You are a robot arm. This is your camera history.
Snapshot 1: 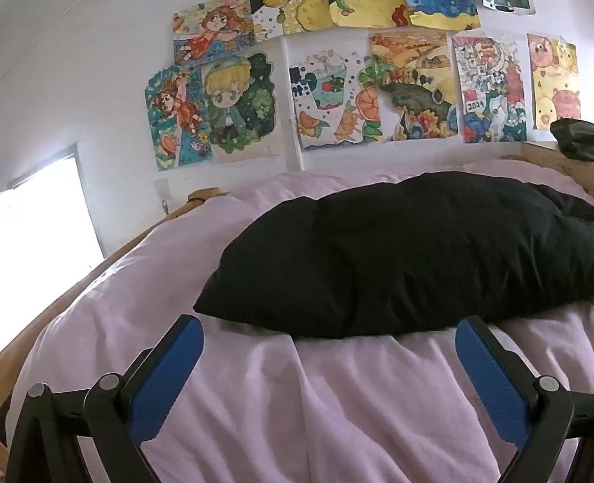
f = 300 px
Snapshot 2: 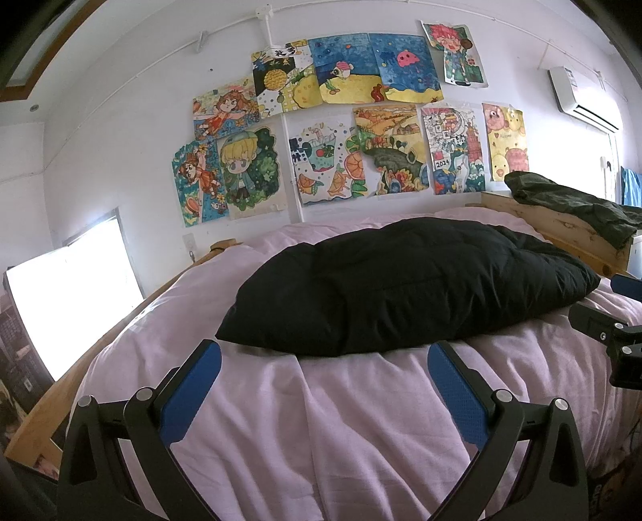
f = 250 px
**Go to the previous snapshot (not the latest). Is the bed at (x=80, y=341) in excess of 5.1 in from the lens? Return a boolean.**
true

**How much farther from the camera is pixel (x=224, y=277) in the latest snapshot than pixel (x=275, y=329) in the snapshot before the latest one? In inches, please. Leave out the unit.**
8.9

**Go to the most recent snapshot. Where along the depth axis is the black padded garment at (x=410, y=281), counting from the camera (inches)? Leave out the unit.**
9.4

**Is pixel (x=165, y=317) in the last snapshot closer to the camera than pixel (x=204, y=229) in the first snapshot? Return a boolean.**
true

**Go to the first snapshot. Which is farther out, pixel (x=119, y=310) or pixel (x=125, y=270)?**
pixel (x=125, y=270)

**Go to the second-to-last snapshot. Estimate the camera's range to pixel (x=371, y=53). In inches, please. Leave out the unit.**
30.2

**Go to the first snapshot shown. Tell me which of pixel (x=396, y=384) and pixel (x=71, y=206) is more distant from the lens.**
pixel (x=71, y=206)

